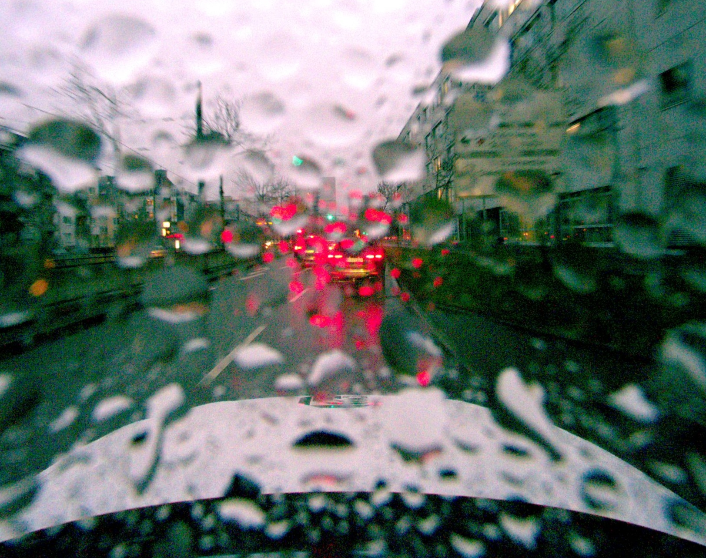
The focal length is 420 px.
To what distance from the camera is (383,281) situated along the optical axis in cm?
1243

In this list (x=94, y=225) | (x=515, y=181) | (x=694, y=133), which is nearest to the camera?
(x=515, y=181)

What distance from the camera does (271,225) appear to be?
40731mm

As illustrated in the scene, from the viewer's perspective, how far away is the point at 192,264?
51.5 feet

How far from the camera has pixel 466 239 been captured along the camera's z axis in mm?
40051

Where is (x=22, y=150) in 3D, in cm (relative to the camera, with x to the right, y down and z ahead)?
(-4386, -1663, 5195)

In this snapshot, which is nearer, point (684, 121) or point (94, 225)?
point (684, 121)

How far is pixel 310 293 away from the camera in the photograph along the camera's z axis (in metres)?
12.3

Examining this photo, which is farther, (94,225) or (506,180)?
(94,225)

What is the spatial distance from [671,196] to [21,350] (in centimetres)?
1979

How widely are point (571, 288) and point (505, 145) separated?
3501 millimetres

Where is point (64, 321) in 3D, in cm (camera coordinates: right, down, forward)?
(-509, 74, 724)

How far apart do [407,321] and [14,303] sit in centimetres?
905

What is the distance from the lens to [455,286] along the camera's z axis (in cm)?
1078

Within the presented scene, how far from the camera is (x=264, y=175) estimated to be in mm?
35728

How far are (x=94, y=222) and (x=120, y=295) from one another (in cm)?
7205

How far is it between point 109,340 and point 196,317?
75.6 inches

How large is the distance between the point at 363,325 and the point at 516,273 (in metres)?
4.46

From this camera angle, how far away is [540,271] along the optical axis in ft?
38.8

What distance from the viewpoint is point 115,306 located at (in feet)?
29.0

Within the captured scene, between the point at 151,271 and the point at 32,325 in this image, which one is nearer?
the point at 32,325

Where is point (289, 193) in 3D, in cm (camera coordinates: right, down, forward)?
(-584, -769, 3773)

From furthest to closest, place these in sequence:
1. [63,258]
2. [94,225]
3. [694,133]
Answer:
[94,225], [694,133], [63,258]
